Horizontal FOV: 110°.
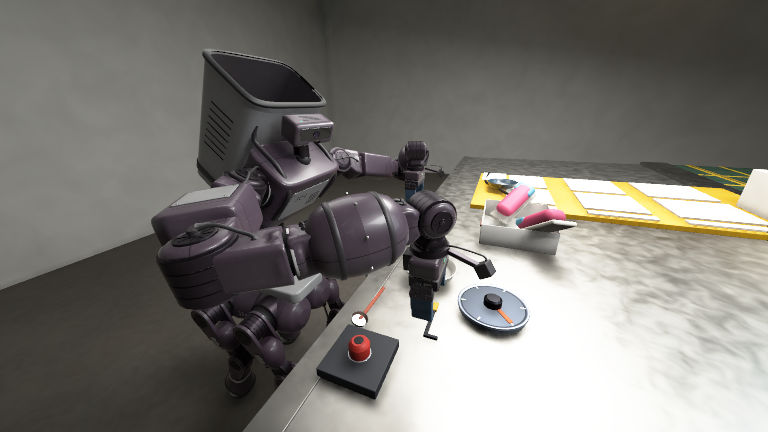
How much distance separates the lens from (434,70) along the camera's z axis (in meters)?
4.746

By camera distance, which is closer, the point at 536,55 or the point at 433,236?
the point at 433,236

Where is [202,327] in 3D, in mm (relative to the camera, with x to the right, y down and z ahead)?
(-702, 431, 1057)

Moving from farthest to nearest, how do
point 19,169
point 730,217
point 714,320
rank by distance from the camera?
point 19,169, point 730,217, point 714,320

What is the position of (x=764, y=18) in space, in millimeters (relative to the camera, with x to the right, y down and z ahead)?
(4474, -2322, 3213)

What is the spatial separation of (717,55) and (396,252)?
5.592m

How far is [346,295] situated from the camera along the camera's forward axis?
6.377ft

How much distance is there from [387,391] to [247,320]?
64.2 cm

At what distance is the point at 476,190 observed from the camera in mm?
1746

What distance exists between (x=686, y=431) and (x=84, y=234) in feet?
12.632

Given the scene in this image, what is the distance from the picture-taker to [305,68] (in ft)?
16.110

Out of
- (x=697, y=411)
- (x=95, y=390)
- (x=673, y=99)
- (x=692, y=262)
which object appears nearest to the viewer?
(x=697, y=411)

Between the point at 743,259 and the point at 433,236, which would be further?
the point at 743,259

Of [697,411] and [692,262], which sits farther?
[692,262]

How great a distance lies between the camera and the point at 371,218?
0.376 meters

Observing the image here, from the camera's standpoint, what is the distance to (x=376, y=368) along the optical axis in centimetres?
58.2

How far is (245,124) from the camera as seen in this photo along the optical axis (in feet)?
2.435

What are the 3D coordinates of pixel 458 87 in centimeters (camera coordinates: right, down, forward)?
(128.0, -220.8, 469.6)

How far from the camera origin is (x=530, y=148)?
15.106ft

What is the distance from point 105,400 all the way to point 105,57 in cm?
287.6

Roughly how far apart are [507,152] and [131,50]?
5083mm

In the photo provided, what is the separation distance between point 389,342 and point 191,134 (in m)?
3.702

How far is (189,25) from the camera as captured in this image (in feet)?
10.126
